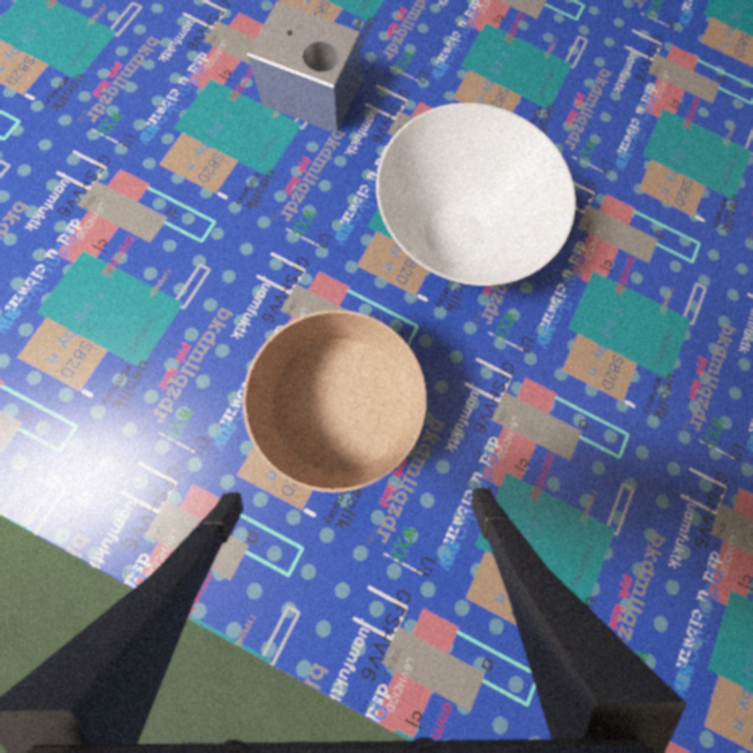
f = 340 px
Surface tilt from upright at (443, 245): 90 deg
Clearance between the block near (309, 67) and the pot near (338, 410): 184 mm
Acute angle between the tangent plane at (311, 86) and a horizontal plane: 89 deg
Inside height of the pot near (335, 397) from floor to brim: 47 mm
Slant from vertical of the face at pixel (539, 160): 36 deg
